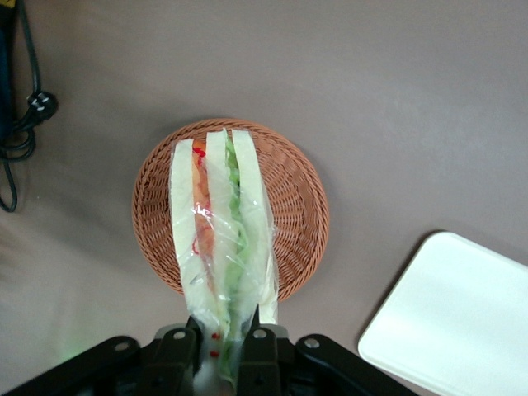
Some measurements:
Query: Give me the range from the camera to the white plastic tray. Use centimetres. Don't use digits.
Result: Fifty-two centimetres
